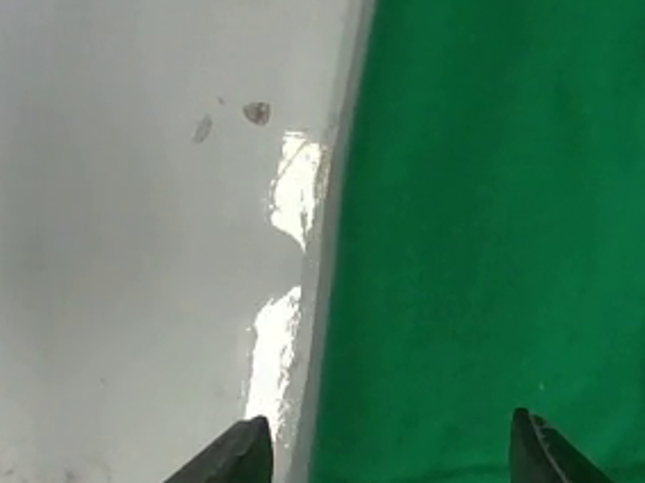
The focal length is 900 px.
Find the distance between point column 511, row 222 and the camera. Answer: 20.1 cm
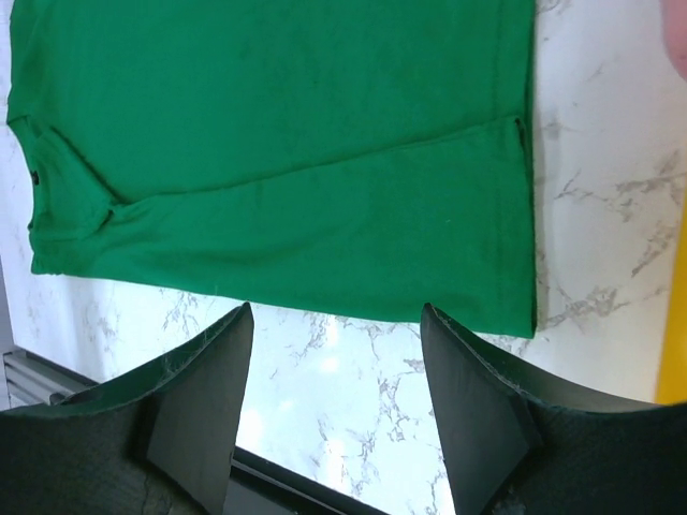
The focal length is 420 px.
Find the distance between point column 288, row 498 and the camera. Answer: 34.0 cm
